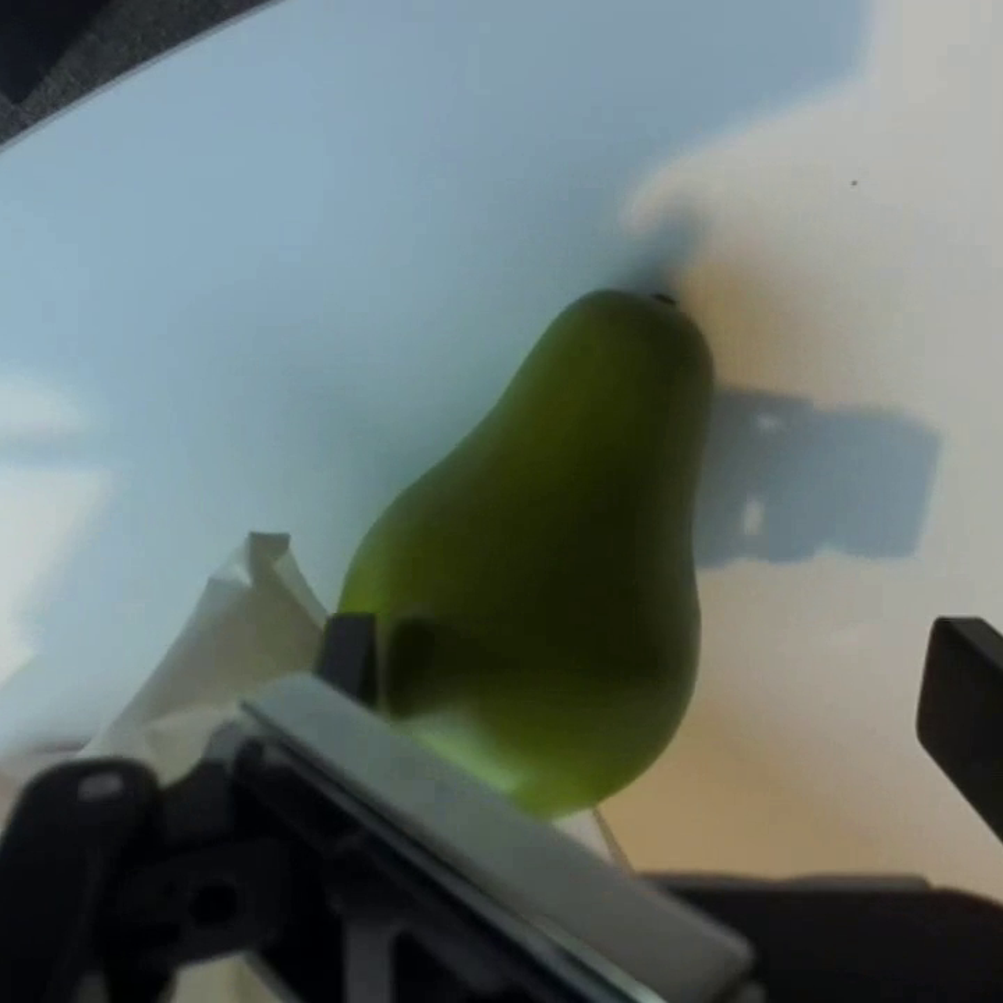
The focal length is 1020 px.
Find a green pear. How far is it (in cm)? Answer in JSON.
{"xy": [521, 566], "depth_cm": 15.6}
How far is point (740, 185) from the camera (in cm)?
18.6
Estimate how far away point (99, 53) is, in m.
0.878
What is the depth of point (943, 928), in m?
0.089
